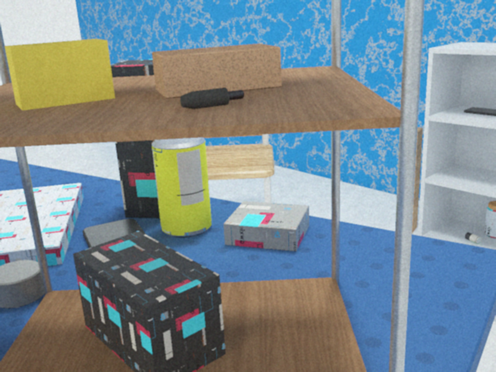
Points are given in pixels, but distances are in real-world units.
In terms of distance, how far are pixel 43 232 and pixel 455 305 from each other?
0.473 meters

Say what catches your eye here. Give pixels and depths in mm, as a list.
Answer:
- block (60, 73): 343 mm

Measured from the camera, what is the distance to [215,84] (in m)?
0.359

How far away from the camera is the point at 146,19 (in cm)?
429.9

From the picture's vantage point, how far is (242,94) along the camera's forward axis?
32.0 centimetres

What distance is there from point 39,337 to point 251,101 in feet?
0.991

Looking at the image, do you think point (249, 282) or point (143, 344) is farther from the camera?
point (249, 282)

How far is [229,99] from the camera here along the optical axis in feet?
1.032

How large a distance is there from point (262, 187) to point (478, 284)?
270.6cm

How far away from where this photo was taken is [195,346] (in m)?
0.410

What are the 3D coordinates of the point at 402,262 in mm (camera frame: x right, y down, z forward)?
(84, 41, 287)

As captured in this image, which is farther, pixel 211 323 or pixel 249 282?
pixel 249 282

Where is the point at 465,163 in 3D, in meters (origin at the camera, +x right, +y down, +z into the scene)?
(0.809, -0.085, 1.969)

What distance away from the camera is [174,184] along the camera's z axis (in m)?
0.643

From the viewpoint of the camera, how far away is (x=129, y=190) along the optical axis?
72.9 cm

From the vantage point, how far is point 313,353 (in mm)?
430

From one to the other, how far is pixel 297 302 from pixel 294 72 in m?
0.215

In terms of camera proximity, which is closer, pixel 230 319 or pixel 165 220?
pixel 230 319
